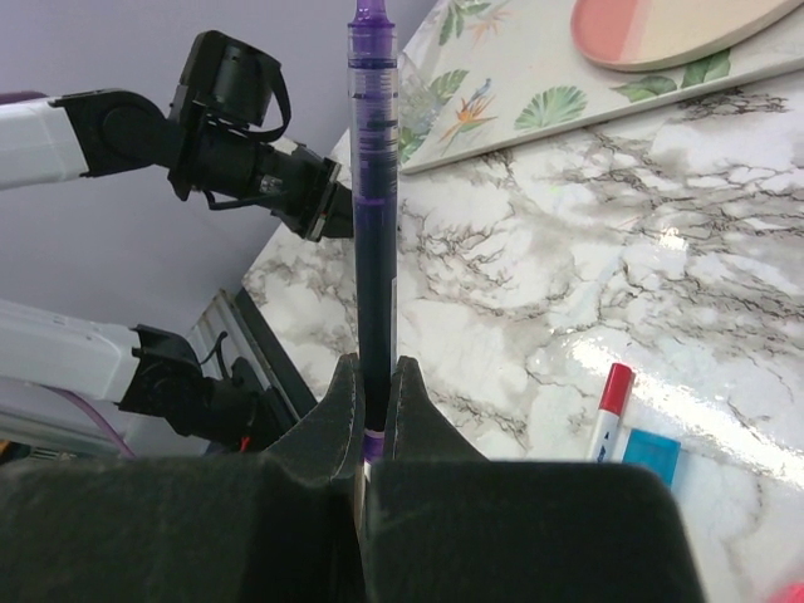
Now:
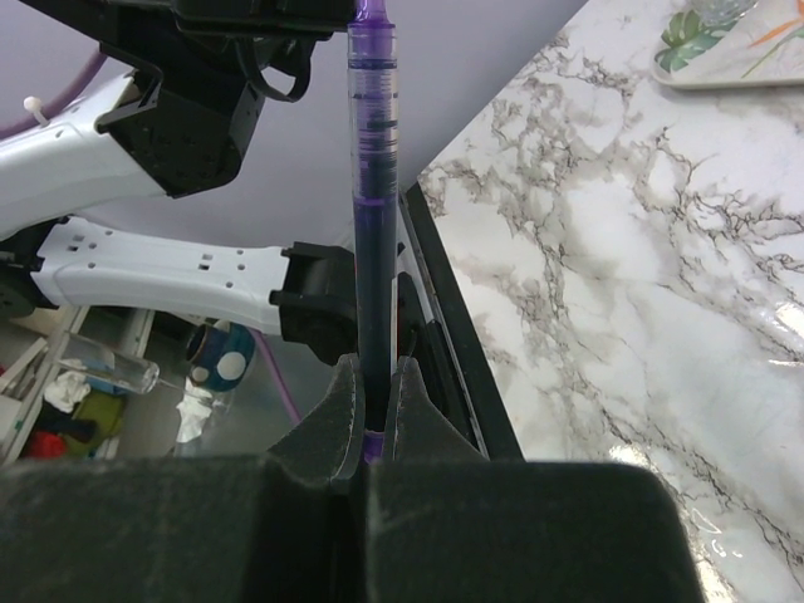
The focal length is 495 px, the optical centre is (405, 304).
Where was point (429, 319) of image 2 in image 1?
[266, 387]
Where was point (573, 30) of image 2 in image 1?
[339, 150]
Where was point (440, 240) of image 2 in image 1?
[266, 323]
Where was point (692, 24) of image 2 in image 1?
[407, 134]
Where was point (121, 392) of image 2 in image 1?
out of view
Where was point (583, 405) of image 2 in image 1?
hidden
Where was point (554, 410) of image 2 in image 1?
hidden
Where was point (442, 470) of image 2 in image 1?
on the gripper
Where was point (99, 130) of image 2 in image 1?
moved
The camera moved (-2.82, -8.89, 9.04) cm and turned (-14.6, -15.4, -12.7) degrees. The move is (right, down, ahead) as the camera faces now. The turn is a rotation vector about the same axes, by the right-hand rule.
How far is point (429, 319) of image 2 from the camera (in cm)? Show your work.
Same point in image 1: (266, 387)
Lens distortion: small
Without the rotation = (266, 387) rotated by (14.6, 15.4, 12.7) degrees = (402, 243)
Disparity in y = 243 - 319 = -76 px
Pixels from centre = 243 - 304 = -61 px
Depth = (focal length * move down - pixels from centre * move ahead) / disparity = (495 * (-8.89) - (-61) * 9.04) / (-76) = (-4400.55 - (-551.44)) / (-76) = -3849.11 / (-76) = 50.6 cm
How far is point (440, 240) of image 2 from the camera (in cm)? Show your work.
Same point in image 1: (266, 323)
Lens distortion: small
Without the rotation = (266, 323) rotated by (14.6, 15.4, 12.7) degrees = (414, 181)
Disparity in y = 181 - 240 = -59 px
Pixels from centre = 181 - 304 = -123 px
Depth = (focal length * move down - pixels from centre * move ahead) / disparity = (495 * (-8.89) - (-123) * 9.04) / (-59) = (-4400.55 - (-1111.92)) / (-59) = -3288.63 / (-59) = 55.7 cm
